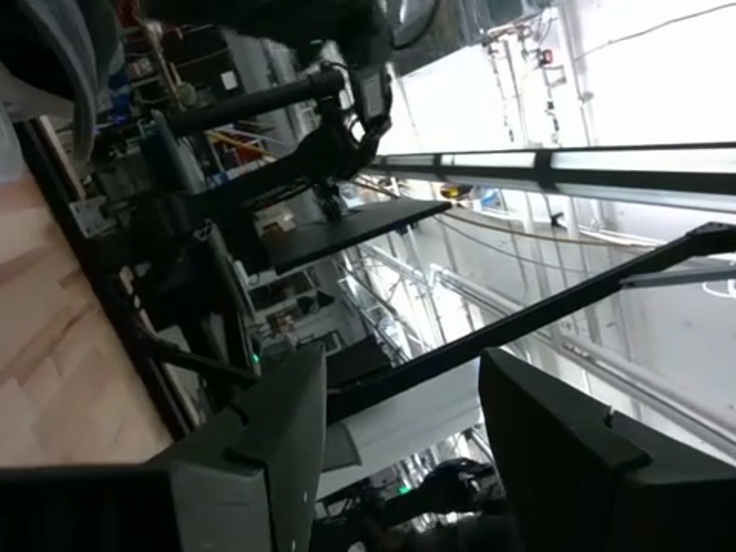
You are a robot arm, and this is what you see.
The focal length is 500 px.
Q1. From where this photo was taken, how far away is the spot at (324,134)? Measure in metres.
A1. Approximately 0.68 metres.

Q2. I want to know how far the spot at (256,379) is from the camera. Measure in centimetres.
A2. The camera is 86 centimetres from the spot at (256,379).

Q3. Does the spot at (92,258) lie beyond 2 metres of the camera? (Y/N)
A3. N

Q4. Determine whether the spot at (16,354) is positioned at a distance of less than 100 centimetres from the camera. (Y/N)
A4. Y

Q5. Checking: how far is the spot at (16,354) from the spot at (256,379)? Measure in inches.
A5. Close to 18 inches.

